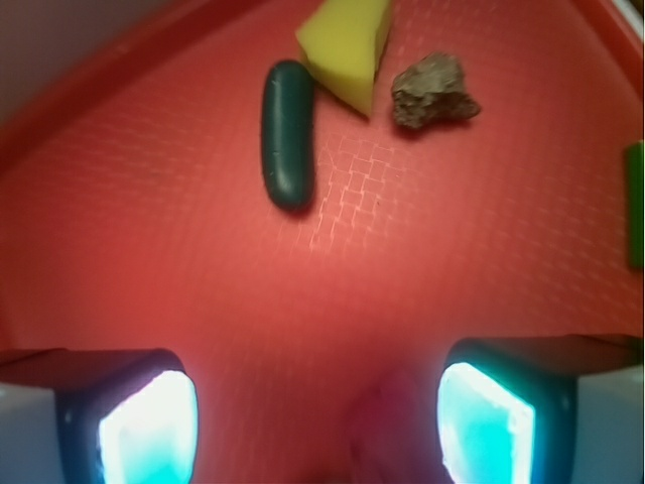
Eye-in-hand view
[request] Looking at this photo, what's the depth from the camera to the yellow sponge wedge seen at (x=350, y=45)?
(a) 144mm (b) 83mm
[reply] (a)
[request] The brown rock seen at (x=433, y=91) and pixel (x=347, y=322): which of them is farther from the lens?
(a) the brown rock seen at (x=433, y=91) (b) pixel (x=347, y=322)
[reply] (b)
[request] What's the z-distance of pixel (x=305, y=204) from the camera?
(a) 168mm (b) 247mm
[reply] (a)
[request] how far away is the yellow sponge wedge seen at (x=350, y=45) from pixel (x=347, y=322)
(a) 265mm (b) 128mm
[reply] (b)
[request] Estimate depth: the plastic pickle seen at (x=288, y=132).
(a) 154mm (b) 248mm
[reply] (a)
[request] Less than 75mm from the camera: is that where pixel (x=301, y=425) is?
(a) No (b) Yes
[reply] (a)
